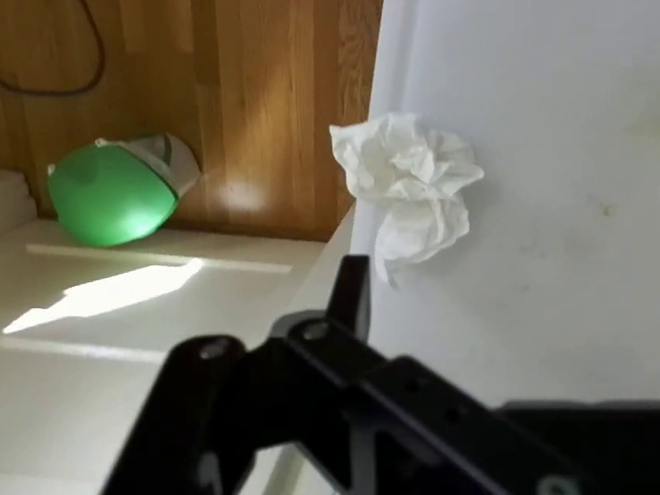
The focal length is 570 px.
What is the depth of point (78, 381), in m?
0.904
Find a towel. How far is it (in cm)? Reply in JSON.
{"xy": [413, 177], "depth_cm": 36.9}
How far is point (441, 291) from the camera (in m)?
0.399
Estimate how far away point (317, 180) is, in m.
1.469
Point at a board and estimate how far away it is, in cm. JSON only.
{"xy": [572, 170], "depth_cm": 35.7}
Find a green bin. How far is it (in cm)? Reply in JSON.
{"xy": [111, 197], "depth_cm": 125.0}
